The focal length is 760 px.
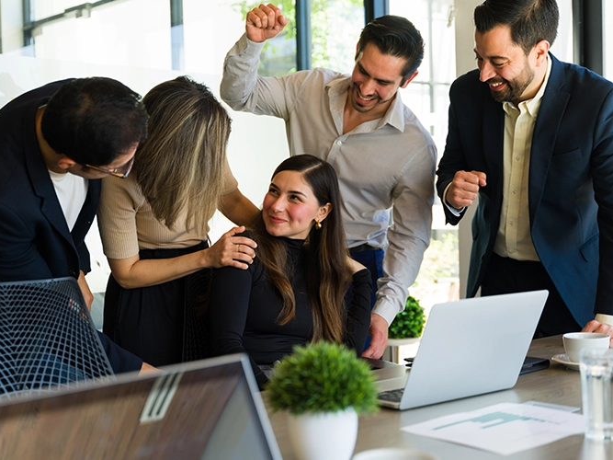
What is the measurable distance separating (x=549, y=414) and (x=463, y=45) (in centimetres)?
283

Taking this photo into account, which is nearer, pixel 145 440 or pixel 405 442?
pixel 145 440

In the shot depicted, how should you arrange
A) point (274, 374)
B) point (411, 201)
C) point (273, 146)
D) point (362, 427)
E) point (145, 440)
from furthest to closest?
1. point (273, 146)
2. point (411, 201)
3. point (362, 427)
4. point (274, 374)
5. point (145, 440)

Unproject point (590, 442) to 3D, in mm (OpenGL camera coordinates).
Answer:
(440, -330, -1177)

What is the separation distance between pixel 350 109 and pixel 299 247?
58 centimetres

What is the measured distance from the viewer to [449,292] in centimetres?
443

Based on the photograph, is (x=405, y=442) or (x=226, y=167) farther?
(x=226, y=167)

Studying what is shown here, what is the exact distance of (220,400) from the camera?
2.82 ft

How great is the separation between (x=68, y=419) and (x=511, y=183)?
1.84 meters

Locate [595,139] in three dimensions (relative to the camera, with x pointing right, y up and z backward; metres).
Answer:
(0.83, 0.26, -2.19)

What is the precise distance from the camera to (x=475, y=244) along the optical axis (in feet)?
8.41

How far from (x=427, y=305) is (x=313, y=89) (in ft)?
7.14

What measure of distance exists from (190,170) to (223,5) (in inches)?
74.2

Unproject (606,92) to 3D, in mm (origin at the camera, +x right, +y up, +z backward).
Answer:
(870, 399, -2205)

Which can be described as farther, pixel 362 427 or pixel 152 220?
pixel 152 220

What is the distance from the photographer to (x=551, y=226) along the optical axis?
2.28 meters

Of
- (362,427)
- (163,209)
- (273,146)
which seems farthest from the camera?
(273,146)

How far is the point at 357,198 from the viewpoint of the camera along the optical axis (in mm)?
2723

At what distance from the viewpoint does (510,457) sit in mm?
1119

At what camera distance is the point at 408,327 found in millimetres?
3741

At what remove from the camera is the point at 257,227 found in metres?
2.41

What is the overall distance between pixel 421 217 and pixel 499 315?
1.20 meters

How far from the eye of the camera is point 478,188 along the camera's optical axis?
214cm
